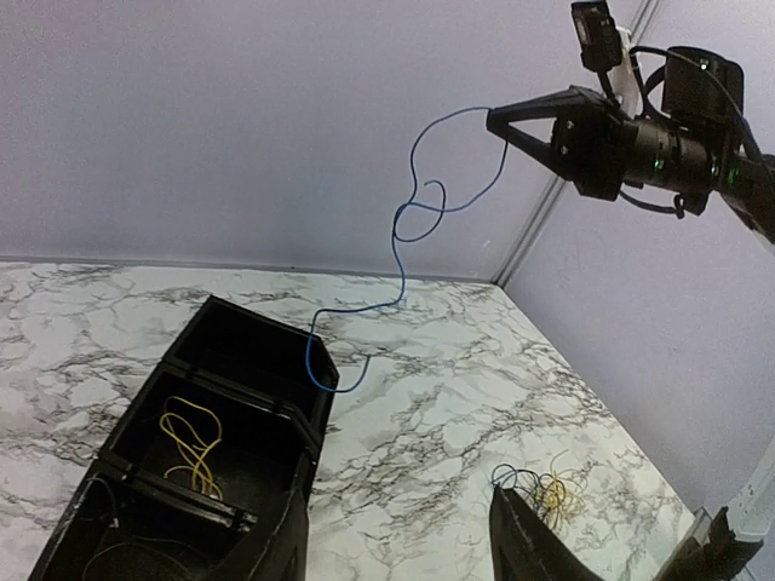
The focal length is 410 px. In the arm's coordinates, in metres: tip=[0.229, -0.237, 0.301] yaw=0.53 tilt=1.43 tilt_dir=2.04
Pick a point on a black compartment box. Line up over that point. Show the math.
Black compartment box: at (230, 345)
Spot straight below the gripper: below the picture
Gap right in the picture: about -0.105 m
Gap up in the picture: about 0.313 m
Picture right, in the arm's axes = (cos(yaw), sin(yaw)) = (cos(0.53), sin(0.53)) = (0.863, 0.506)
Picture up, in the arm's axes = (-sin(yaw), cos(yaw)) = (-0.506, 0.863)
Move = gap right * picture right + gap up * picture up = -0.105 * (0.863, 0.506) + 0.313 * (-0.506, 0.863) = (-0.249, 0.217) m
New position = tip + move = (0.229, -0.237) + (-0.249, 0.217) = (-0.020, -0.020) m
Distance to move = sqrt((-0.249)^2 + 0.217^2) = 0.330 m
Already lined up (within 0.02 m)? 0.330 >= 0.02, so no
